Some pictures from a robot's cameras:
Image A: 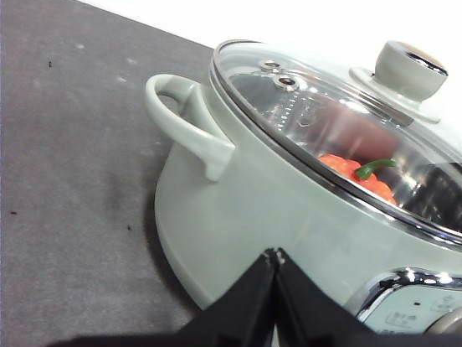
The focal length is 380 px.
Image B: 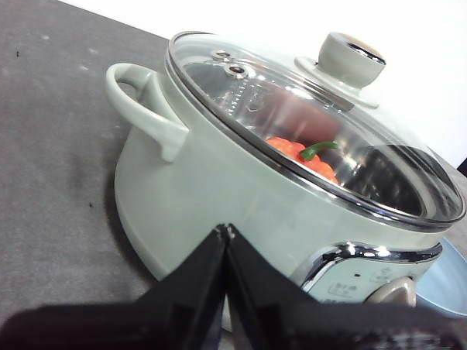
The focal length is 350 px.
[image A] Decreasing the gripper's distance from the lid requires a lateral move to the right.
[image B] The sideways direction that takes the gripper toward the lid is right.
